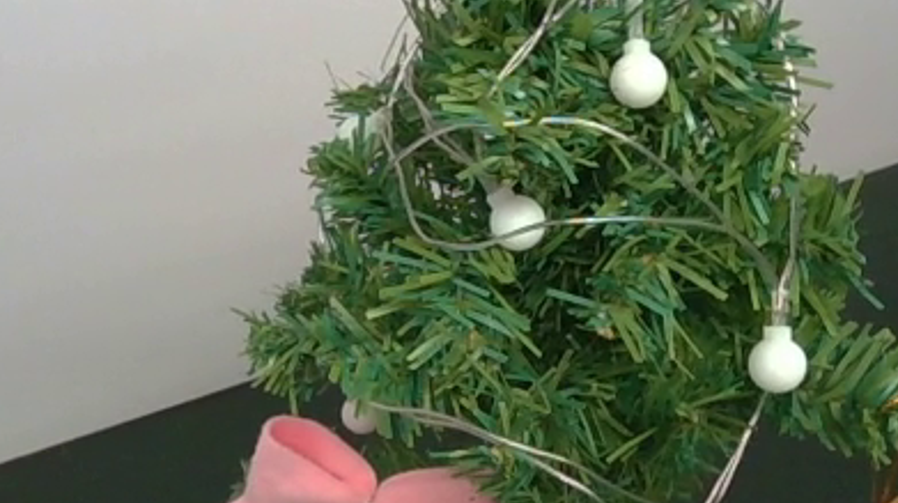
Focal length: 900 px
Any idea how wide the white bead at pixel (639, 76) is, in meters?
Probably around 0.015 m.
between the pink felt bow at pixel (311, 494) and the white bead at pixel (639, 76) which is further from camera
I'd go with the pink felt bow.
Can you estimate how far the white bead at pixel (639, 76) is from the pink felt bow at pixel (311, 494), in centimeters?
About 18.0 cm apart.
